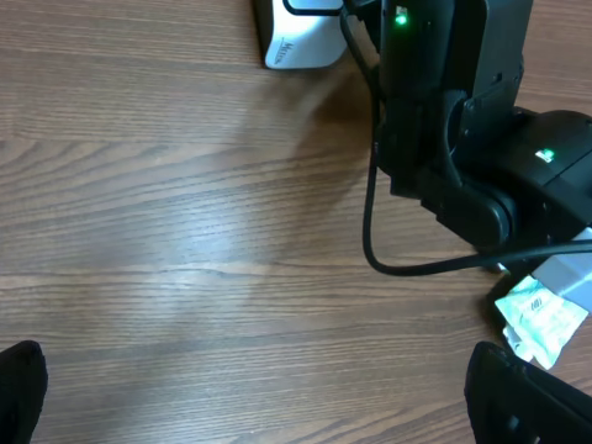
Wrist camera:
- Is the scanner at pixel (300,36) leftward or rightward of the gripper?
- The side of the gripper that the scanner at pixel (300,36) is on is the right.
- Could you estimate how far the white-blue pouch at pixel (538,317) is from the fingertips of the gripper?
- The white-blue pouch at pixel (538,317) sits 0.435 m from the gripper's fingertips.
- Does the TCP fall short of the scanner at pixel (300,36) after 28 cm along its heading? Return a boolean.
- true
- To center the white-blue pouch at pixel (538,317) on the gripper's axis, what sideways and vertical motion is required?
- Aligning the claw with the white-blue pouch at pixel (538,317) in the tool frame takes 0.296 m to the right and 0.194 m down.
